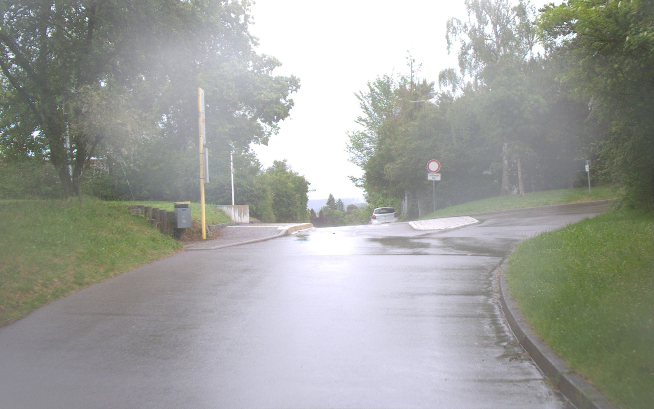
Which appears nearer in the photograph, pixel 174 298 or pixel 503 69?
pixel 174 298

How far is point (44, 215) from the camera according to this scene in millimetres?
20822

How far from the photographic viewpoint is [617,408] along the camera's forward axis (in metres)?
6.89

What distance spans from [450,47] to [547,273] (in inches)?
1532

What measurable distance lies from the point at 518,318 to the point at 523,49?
134ft

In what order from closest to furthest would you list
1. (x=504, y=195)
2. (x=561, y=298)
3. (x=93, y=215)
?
(x=561, y=298), (x=93, y=215), (x=504, y=195)

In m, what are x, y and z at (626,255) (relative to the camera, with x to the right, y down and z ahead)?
(3.93, 0.72, 15.21)

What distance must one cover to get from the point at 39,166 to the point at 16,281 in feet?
115

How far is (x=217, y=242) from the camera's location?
2389 cm

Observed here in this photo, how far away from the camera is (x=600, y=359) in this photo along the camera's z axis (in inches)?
331

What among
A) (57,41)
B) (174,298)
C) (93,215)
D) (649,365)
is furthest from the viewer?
(57,41)

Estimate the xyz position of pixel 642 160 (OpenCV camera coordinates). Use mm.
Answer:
(6444, -800, 23677)

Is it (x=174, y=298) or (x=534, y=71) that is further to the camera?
(x=534, y=71)

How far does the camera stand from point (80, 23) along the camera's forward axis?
84.9 ft

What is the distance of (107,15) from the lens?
27.0 m

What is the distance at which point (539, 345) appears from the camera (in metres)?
10.1

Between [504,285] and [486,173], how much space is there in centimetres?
4021

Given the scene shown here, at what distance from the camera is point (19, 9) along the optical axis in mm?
27193

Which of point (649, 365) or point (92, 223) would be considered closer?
point (649, 365)

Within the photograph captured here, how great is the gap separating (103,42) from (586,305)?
1628 cm

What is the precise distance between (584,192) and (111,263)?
31317mm

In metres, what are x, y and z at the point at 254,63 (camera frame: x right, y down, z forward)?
(-2.75, -5.30, 45.62)

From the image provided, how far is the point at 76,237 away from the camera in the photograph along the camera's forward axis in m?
18.1
